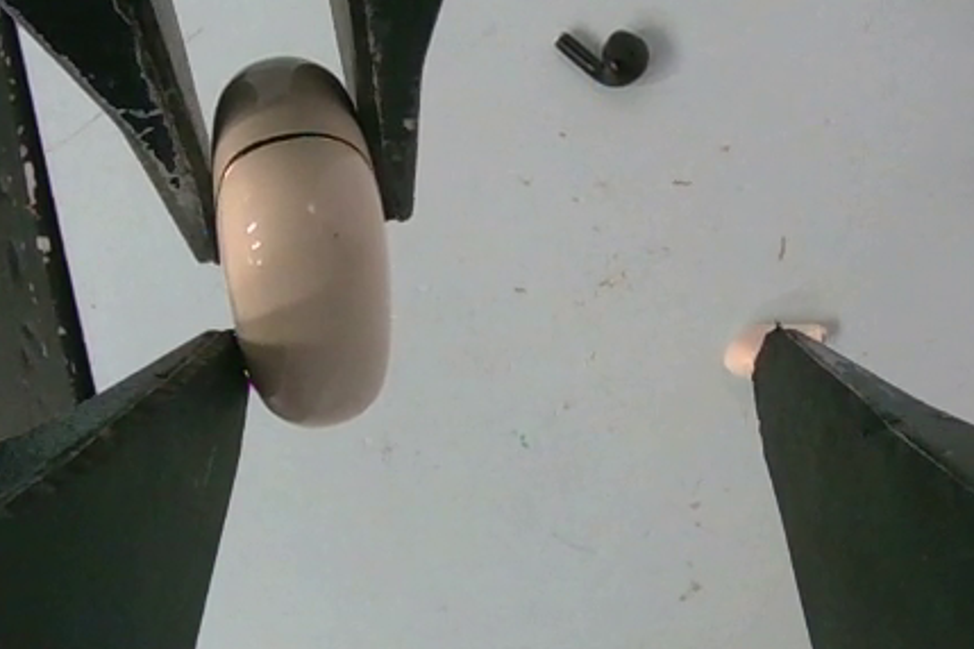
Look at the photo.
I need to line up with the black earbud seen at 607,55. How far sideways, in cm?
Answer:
3.3 right
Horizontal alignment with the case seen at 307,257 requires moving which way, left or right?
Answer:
left
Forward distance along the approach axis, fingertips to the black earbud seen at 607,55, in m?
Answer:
0.161
